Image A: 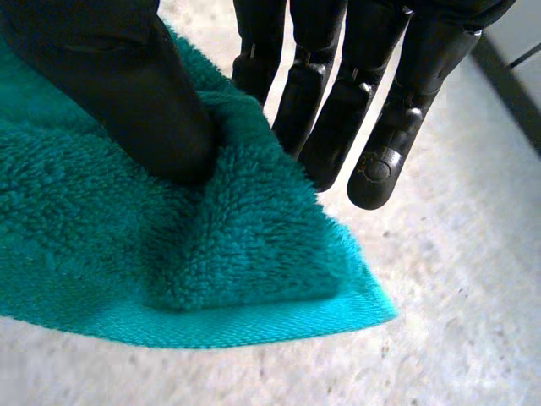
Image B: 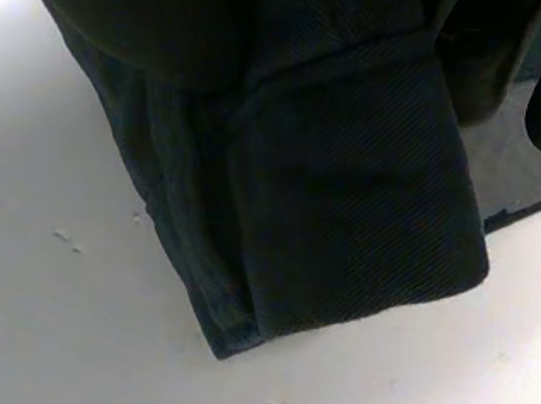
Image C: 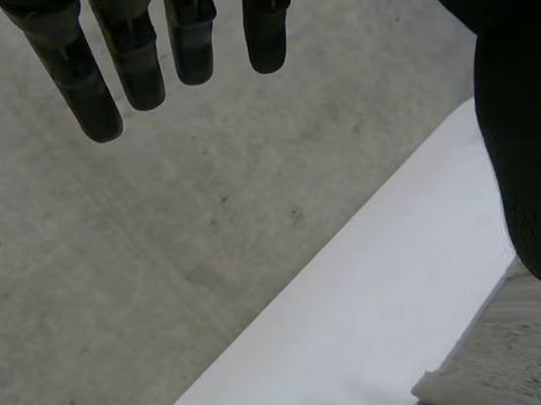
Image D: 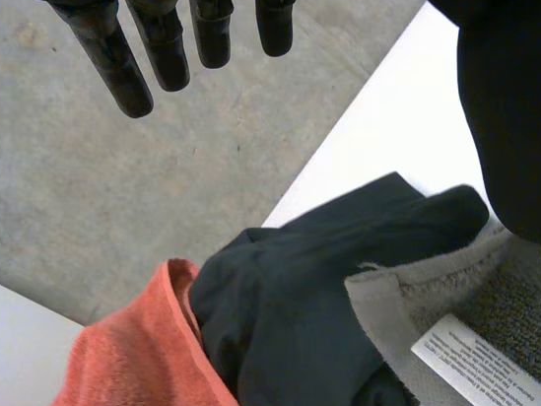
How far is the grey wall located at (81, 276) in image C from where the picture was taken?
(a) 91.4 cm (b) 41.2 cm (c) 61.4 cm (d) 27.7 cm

c

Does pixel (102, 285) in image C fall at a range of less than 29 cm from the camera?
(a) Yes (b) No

b

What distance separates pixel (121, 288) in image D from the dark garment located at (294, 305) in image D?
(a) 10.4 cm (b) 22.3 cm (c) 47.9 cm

c

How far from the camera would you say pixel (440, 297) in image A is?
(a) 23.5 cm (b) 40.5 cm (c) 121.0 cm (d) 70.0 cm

d

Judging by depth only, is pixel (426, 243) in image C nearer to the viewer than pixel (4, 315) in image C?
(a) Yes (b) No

a

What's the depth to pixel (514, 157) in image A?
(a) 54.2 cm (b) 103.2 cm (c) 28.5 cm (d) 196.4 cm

b

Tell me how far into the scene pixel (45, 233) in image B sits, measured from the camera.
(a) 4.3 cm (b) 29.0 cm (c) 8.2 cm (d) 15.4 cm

d

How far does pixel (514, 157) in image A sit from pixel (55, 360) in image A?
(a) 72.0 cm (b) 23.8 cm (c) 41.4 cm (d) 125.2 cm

d

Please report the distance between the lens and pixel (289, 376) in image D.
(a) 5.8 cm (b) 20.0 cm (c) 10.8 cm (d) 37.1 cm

b

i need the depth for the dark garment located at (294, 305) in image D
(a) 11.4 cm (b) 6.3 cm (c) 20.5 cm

c

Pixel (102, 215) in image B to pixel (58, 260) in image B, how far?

1.3 cm

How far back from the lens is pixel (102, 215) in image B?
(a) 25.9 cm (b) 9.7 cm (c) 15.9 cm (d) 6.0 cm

c

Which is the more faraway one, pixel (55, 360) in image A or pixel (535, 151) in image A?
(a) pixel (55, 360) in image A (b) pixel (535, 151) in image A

b

